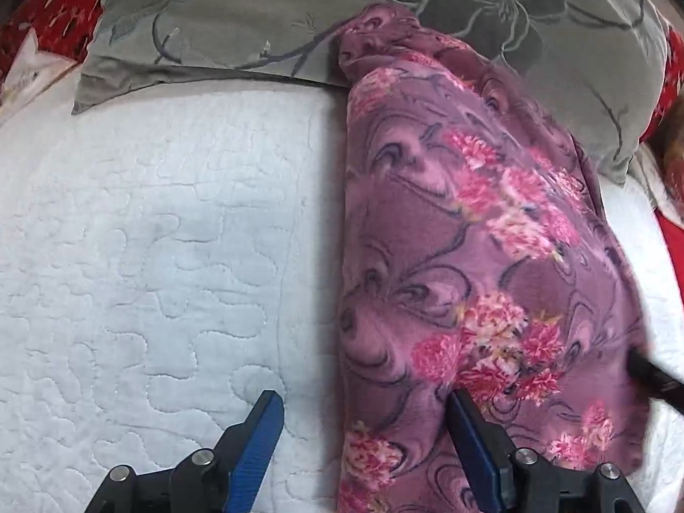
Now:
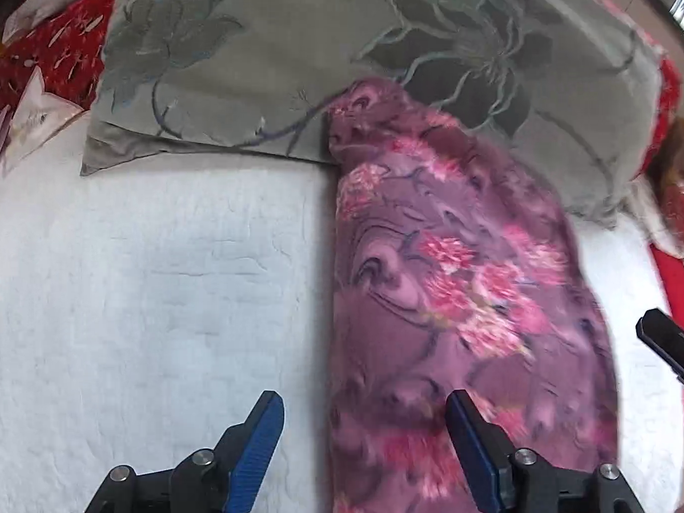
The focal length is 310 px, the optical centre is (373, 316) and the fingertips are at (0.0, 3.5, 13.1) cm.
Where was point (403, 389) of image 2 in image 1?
[432, 279]
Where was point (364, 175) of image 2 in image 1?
[379, 76]
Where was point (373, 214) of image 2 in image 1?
[391, 106]
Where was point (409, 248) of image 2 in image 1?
[433, 138]
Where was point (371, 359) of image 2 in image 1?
[395, 245]
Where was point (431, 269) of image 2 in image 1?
[456, 159]
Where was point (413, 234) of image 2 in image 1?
[436, 126]
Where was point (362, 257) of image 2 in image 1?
[380, 144]
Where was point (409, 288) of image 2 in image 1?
[435, 173]
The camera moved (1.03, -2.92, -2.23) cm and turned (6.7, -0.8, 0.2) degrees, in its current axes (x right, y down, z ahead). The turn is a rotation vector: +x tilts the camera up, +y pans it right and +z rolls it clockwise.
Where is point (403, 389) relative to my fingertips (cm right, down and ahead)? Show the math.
In image 1: (432, 279)
Lens distortion: small
With the camera's turn undone = (432, 279) rotated by (-6.7, 0.8, -0.2) degrees = (436, 315)
Parallax in y = 315 - 389 = -74 px
Pixels from centre = 315 - 316 = -1 px
Depth = (focal length · move down - pixels from centre · move ahead) / parallax = (310 · (-2.92) - (-1) · (-2.23)) / (-74) = (-905.2 - 2.23) / (-74) = -907.43 / (-74) = 12.3 cm
Right of the camera = (x - centre x) · depth / focal length = (403 - 373) · 12.3 / 310 = 1.2 cm
Down from the camera = (y - centre y) · depth / focal length = (389 - 316) · 12.3 / 310 = 2.9 cm
From the fingertips = (right, down, depth) - fingertips = (1.2, 2.9, 12.3) - (0.0, 3.5, 13.1) = (1.2, -0.6, -0.8) cm
Between the fingers? yes
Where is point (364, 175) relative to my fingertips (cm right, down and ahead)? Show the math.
In image 1: (379, 76)
Lens distortion: too large to triangulate
Depth ≈ 18.1 cm
Right of the camera ≈ -0.5 cm
Down from the camera ≈ -8.9 cm
From the fingertips = (right, down, depth) - fingertips = (-0.5, -8.9, 18.1) - (0.0, 3.5, 13.1) = (-0.5, -12.4, 5.0) cm
Between the fingers? no
